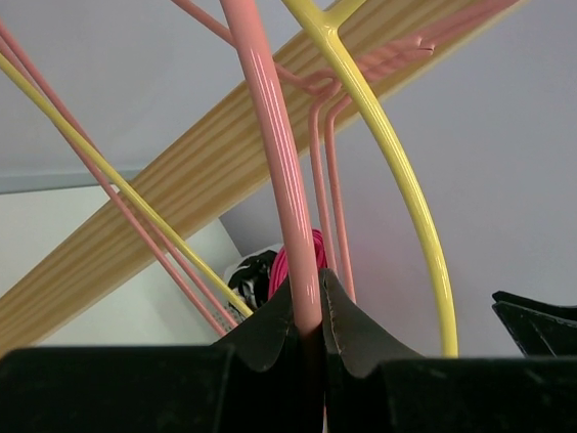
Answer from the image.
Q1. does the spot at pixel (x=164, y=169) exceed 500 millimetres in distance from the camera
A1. no

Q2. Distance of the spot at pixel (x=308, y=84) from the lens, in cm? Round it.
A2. around 17 centimetres

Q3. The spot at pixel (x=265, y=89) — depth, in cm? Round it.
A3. around 9 centimetres

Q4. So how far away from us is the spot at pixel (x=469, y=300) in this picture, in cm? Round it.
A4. around 70 centimetres

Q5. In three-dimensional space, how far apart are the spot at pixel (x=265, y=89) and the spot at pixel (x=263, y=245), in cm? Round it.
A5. around 82 centimetres

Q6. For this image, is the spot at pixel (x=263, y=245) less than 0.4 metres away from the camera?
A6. no

